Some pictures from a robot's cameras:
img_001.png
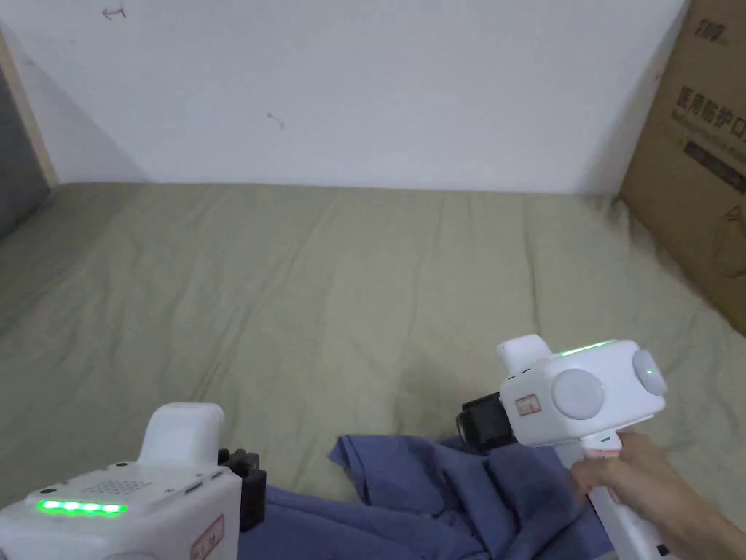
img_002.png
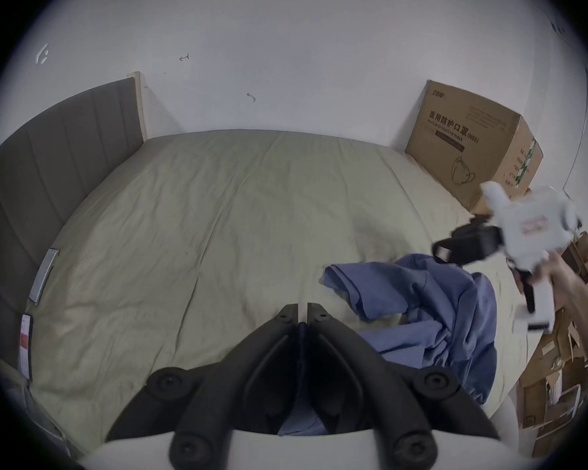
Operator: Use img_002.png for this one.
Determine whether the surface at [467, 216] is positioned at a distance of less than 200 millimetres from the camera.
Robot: nope
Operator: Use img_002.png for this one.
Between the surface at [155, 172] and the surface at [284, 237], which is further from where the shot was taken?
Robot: the surface at [155, 172]
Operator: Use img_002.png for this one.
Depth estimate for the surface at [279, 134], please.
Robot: approximately 781 millimetres
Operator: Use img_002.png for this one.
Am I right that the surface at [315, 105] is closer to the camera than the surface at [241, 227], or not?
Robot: nope
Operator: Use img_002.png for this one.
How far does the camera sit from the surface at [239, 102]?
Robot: approximately 718 millimetres
